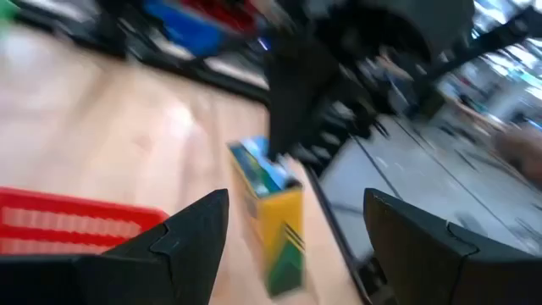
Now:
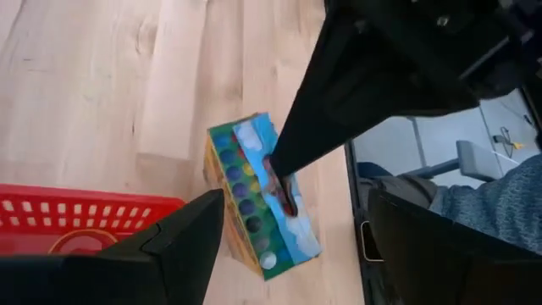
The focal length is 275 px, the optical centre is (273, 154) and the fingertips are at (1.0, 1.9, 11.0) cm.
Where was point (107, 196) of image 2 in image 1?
[107, 204]
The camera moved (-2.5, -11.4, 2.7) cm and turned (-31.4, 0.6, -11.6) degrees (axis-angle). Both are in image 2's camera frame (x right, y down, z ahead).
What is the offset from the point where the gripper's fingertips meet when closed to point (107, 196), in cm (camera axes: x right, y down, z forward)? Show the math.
In image 1: (107, 204)
Lens distortion: small
Without the rotation = (107, 204) rotated by (31.4, -0.6, 11.6) degrees = (97, 9)
Disparity in y = 9 - 196 = -187 px
Pixels from centre = 9 - 154 = -145 px
Depth = (focal length * move down - pixels from centre * move ahead) / disparity = (275 * (-11.4) - (-145) * 2.7) / (-187) = (-3135 - (-391.5)) / (-187) = -2743.5 / (-187) = 14.7 cm
Right of the camera = (x - centre x) * depth / focal length = (107 - 273) * 14.7 / 275 = -8.9 cm
Down from the camera = (y - centre y) * depth / focal length = (196 - 154) * 14.7 / 275 = 2.2 cm
Offset = (right, down, depth) - fingertips = (-8.9, 2.2, 14.7) - (1.0, 1.9, 11.0) = (-9.9, 0.3, 3.7) cm
Between the fingers? no
